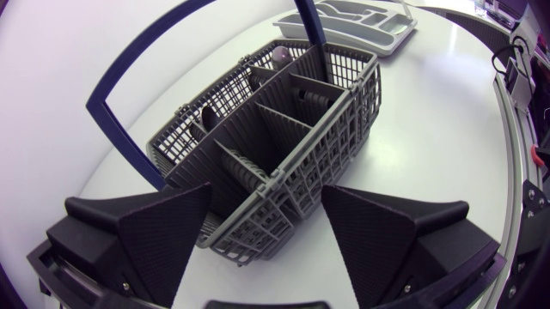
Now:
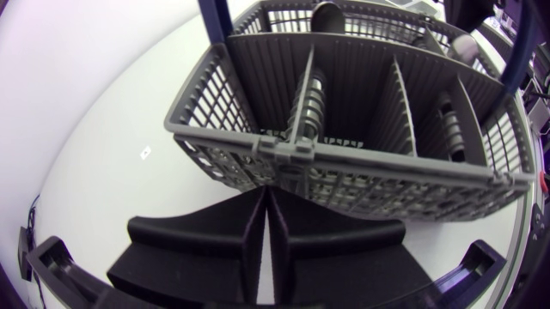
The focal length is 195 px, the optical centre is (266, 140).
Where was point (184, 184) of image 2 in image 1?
hidden
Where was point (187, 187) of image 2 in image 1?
hidden
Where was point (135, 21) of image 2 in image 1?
[149, 68]
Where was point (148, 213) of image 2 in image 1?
hidden
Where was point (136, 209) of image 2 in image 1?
hidden
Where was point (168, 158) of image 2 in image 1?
hidden
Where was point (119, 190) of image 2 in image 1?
hidden
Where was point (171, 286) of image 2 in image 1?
on the gripper
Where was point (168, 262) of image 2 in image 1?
on the gripper
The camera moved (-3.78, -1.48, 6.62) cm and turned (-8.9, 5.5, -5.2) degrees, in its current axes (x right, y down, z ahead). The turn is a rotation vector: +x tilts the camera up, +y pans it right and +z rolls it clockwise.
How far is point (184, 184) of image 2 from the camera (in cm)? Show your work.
Same point in image 1: hidden, so can't triangulate
Estimated depth ≈ 19.9 cm
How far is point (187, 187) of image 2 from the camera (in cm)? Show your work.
Same point in image 1: hidden, so can't triangulate
Estimated depth ≈ 19.6 cm
